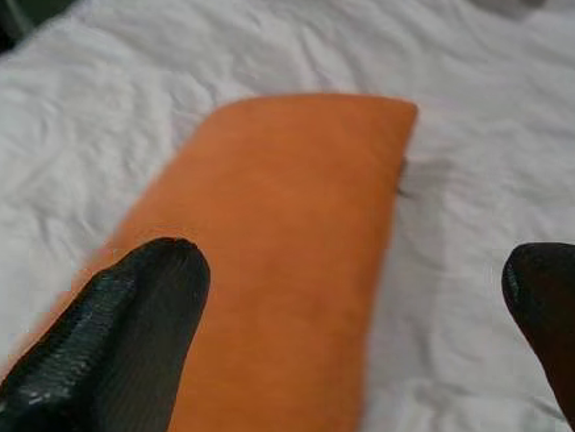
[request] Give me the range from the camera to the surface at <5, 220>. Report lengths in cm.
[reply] 56.8
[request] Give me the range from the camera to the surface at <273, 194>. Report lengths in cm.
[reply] 37.5
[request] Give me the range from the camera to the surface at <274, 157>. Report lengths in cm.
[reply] 41.5
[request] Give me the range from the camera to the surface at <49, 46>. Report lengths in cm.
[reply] 93.0
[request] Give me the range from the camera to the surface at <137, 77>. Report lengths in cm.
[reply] 78.1
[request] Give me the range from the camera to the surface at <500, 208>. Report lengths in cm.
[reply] 47.9
